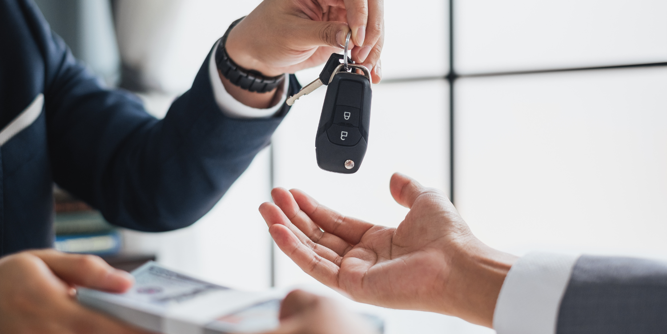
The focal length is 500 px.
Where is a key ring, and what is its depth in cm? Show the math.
Pixel: (346, 50)
Edges: (345, 70), (348, 31)
Size in pixels = sqrt((348 - 345)^2 + (70 - 31)^2) = 39 px
Actual size ≈ 2.9 cm
Distance from the camera = focal length * actual size / size in pixels = 500 * 2.9 / 39 = 37.2 cm
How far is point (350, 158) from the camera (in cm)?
37.0
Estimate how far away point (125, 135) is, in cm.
52.4
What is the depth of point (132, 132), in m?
0.53
